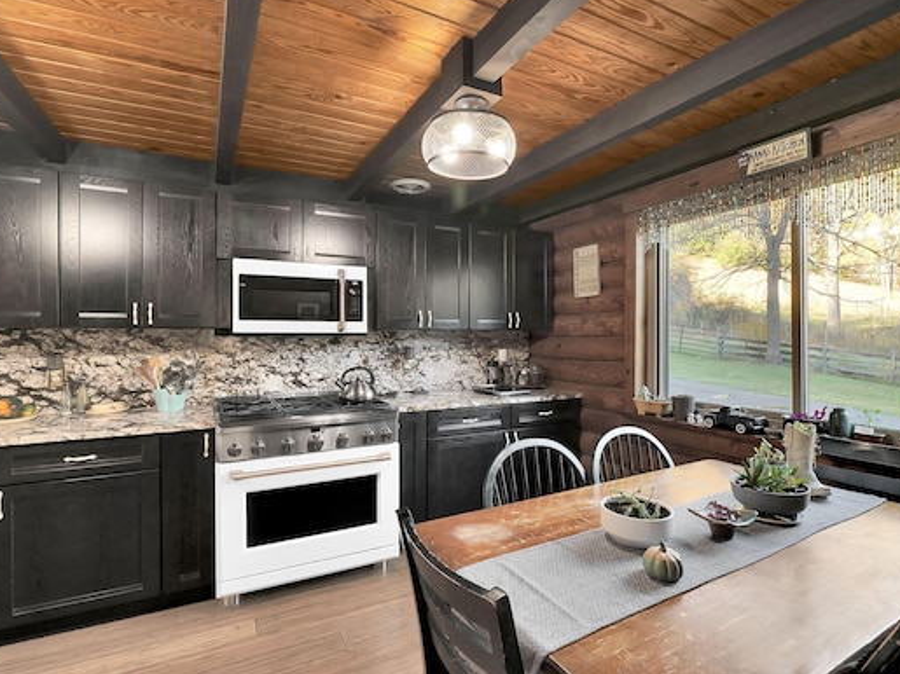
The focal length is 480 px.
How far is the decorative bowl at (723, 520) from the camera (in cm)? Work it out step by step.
Endpoints: (688, 508), (751, 525)
Real size ≈ 19.4 cm
Apparent size = √((751 − 688)² + (525 − 508)²) = 65 px
Depth = focal length × real size / apparent size = 480 × 19.4 / 65 = 143.3 cm
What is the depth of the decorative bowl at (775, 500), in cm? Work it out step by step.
Endpoints: (730, 488), (810, 499)
Real size ≈ 24.7 cm
Apparent size = √((810 − 730)² + (499 − 488)²) = 81 px
Depth = focal length × real size / apparent size = 480 × 24.7 / 81 = 146.4 cm
